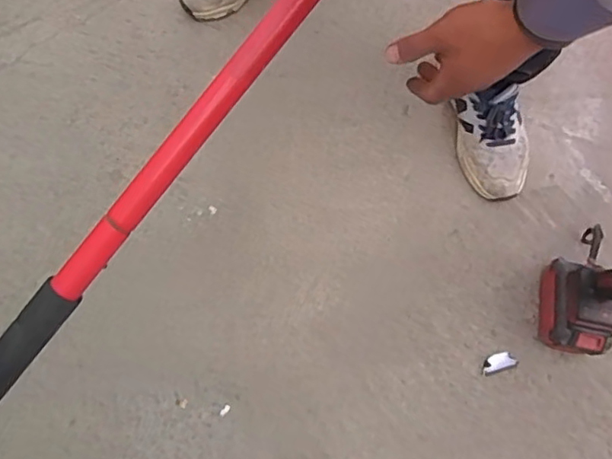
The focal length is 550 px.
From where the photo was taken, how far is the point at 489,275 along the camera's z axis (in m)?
0.865

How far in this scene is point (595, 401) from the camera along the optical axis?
820 millimetres

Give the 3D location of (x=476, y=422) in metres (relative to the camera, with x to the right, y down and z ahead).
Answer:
(0.235, 0.263, 0.814)

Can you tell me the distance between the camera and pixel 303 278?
846 mm

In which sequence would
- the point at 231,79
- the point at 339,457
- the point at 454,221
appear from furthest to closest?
the point at 454,221
the point at 339,457
the point at 231,79

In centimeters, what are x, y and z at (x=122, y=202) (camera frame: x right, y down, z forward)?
(-18.8, -2.9, 56.0)

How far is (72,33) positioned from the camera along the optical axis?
0.961 m

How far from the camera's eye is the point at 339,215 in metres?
0.873

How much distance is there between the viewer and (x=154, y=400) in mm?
802

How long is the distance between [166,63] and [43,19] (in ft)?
0.862

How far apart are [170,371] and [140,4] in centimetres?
64.6

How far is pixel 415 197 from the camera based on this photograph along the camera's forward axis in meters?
0.890

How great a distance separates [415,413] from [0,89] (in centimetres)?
84.6

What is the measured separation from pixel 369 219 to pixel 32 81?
2.058 feet

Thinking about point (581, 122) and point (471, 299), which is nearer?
point (471, 299)

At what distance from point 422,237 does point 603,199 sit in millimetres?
307

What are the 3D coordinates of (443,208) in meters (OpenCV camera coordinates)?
(0.218, -0.036, 0.889)

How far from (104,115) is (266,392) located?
51.4 centimetres

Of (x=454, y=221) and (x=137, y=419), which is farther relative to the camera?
(x=454, y=221)

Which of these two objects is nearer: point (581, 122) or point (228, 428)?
point (228, 428)

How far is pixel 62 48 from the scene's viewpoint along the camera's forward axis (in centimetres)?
95.2

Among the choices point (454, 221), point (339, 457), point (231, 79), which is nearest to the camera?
point (231, 79)

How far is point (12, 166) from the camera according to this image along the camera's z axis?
34.68 inches
